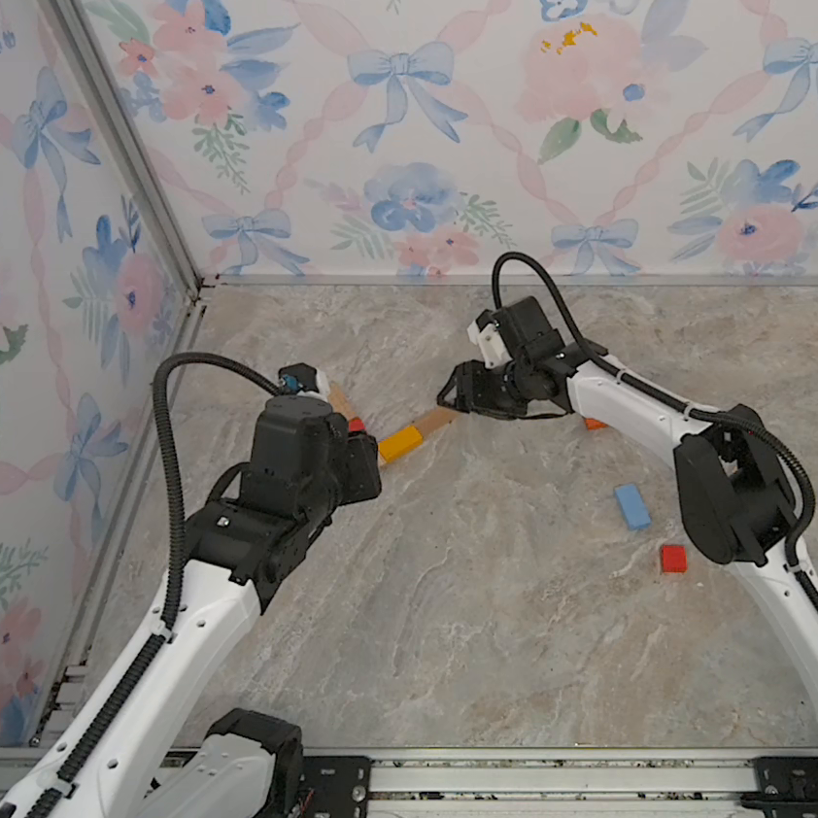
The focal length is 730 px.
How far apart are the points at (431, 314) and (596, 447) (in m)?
0.36
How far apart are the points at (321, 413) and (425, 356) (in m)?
0.53
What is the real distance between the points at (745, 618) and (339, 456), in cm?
53.5
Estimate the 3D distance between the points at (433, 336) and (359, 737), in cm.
58.0
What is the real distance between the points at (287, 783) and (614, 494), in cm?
51.4
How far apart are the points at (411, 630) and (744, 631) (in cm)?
40.0
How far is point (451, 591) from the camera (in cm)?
90.2
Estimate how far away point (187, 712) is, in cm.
48.2
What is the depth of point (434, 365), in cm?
112.7
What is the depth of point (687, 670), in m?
0.84
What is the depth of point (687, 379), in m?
1.11
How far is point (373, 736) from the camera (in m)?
0.80
